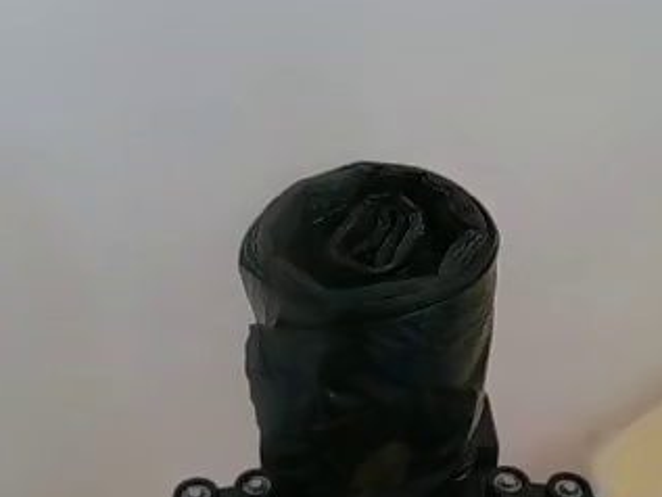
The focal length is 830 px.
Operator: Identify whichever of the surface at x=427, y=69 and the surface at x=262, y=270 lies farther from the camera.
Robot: surface at x=427, y=69
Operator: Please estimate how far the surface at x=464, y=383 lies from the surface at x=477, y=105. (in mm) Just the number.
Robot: 277
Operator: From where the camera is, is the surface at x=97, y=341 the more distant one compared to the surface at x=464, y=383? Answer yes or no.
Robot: yes
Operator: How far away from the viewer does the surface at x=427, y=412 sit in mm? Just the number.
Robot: 149
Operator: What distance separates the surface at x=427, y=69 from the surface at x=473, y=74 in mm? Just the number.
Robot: 27
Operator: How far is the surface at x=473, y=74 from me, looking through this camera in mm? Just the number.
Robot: 403
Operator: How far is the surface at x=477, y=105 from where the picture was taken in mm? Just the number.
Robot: 408
